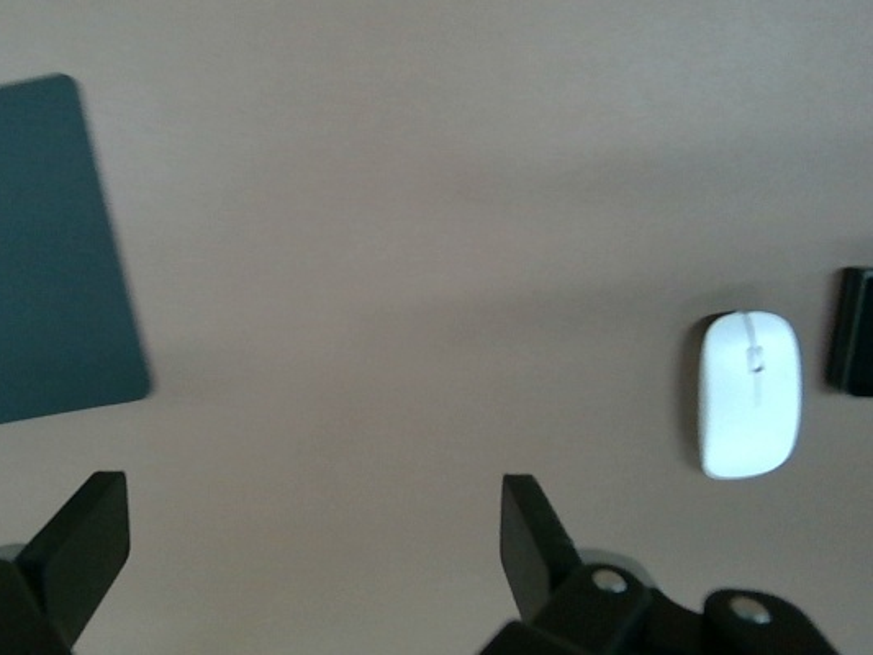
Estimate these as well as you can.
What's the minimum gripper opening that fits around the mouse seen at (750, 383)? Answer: 60 millimeters.
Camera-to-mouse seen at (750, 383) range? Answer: 391 millimeters.
